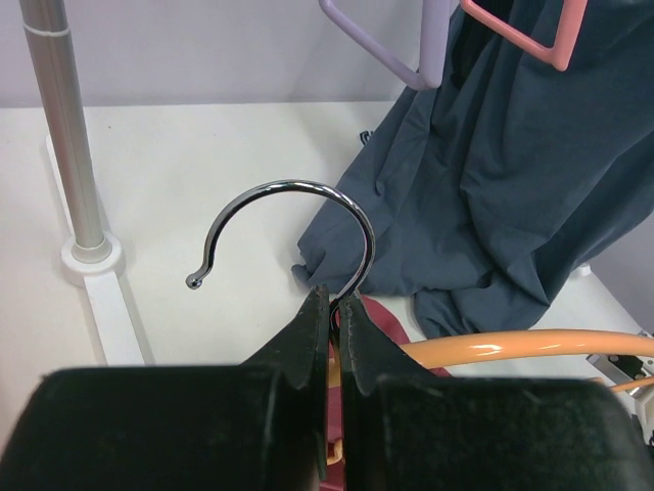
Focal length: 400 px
How far is it from pixel (534, 284) over to pixel (521, 268) (inches)?
1.0
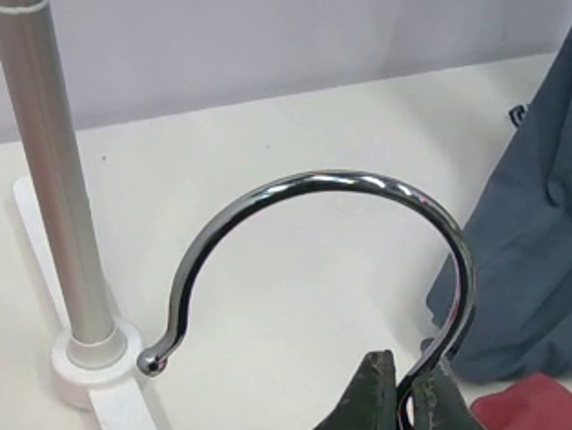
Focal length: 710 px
How far is it from pixel (201, 93) over to pixel (308, 210) (inches)?
7.1
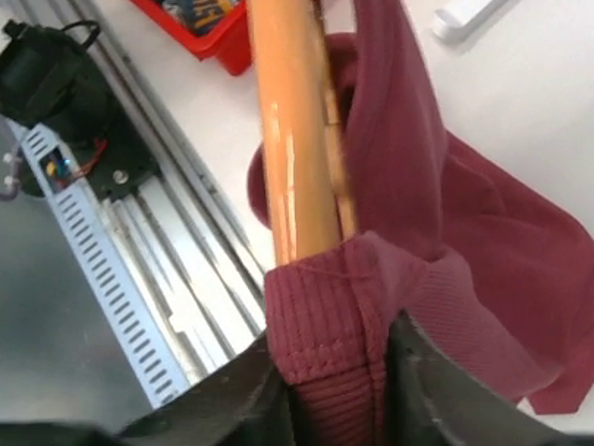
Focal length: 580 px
How far is it from pixel (292, 402) over to pixel (65, 382) (inches)?
20.4
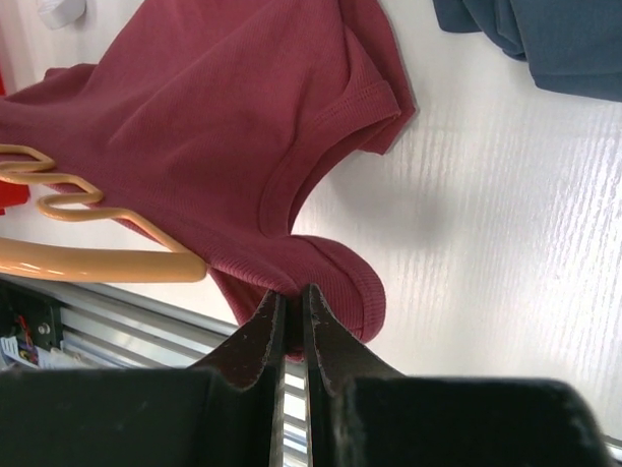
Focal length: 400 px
How far is it from pixel (180, 247) over to pixel (97, 124) (inches)?
4.7
